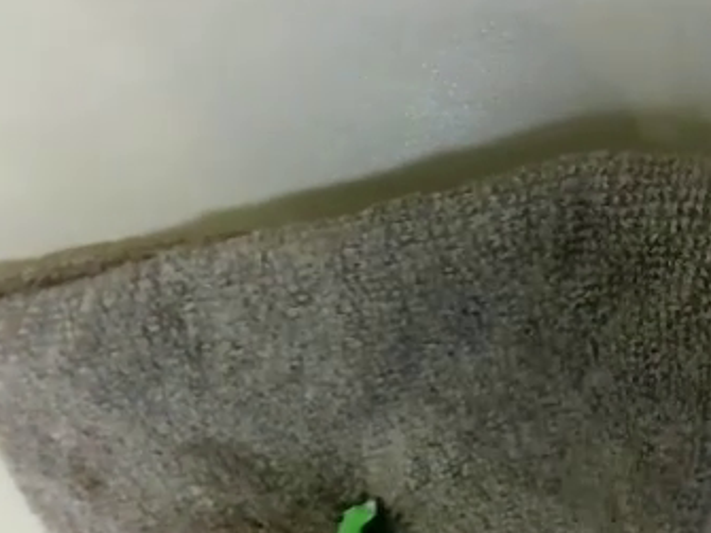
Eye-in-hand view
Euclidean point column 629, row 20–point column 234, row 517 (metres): 0.115
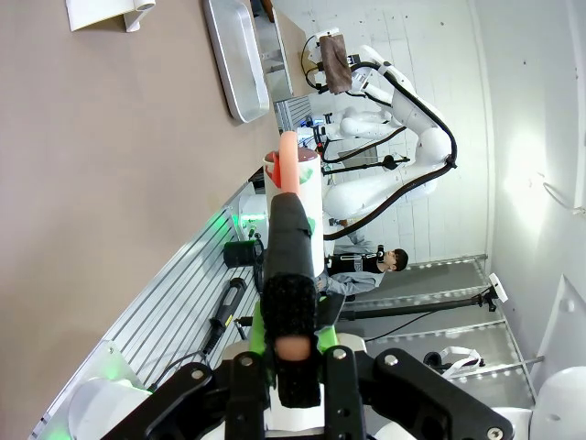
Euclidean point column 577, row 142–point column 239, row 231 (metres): 2.667
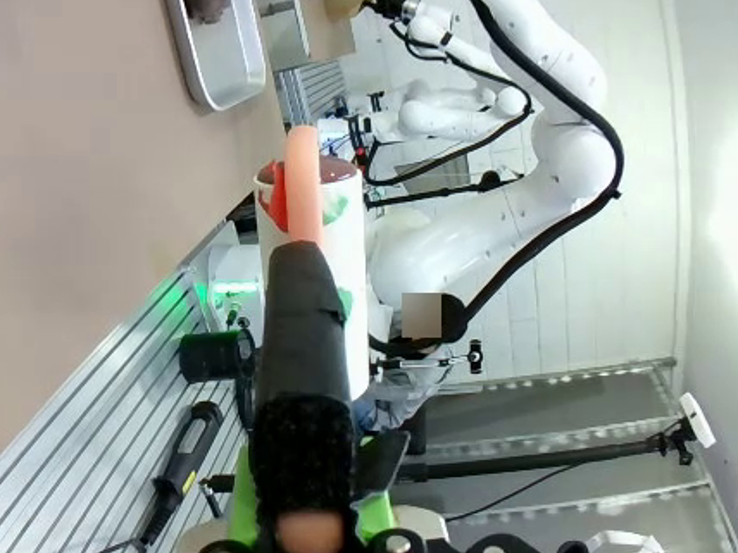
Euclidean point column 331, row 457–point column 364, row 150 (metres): 2.327
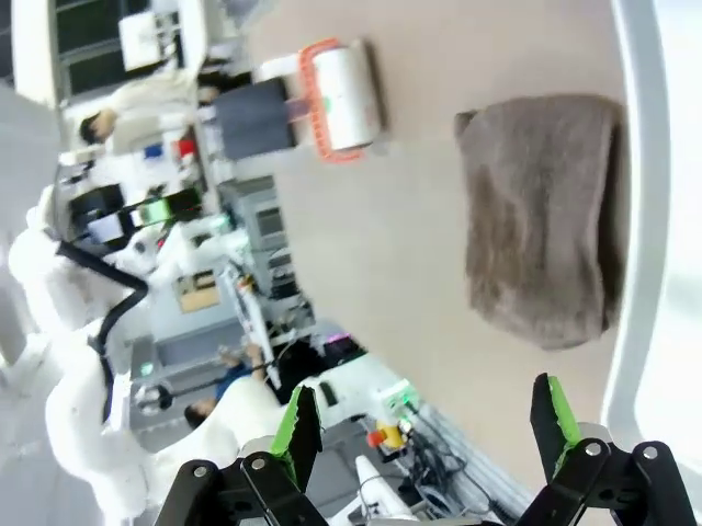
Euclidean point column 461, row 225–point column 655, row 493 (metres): 0.294
